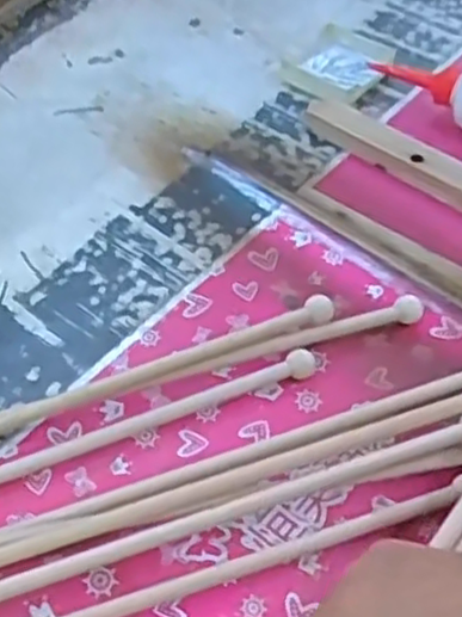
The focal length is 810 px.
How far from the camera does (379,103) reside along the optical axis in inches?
27.92

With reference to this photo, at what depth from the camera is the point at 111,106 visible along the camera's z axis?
27.75 inches

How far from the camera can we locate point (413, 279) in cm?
58.6

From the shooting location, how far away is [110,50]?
0.75 m

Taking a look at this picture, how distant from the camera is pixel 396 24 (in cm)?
78.4

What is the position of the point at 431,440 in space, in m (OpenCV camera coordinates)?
(0.113, 0.076, 0.474)

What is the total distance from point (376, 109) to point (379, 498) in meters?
0.36

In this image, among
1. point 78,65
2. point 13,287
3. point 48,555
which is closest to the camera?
point 48,555

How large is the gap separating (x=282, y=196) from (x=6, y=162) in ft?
0.74

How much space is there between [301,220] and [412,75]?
0.554 ft

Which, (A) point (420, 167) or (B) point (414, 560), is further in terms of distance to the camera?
(A) point (420, 167)

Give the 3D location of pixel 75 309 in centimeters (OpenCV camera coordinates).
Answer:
(-10.9, 0.1, 56.2)

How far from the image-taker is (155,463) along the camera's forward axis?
0.49 m

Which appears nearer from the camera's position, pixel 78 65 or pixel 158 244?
pixel 158 244

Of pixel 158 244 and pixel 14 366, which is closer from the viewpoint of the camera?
pixel 14 366

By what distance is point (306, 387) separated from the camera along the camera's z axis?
0.52 metres

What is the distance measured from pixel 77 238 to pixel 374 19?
373 millimetres

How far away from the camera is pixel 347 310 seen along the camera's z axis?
1.889 feet

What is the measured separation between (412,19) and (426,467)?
471mm

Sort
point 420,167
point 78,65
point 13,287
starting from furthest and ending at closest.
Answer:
1. point 78,65
2. point 420,167
3. point 13,287

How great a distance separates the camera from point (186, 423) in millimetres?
504

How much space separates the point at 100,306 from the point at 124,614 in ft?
0.72

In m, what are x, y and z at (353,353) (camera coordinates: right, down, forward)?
(0.079, 0.030, 0.541)
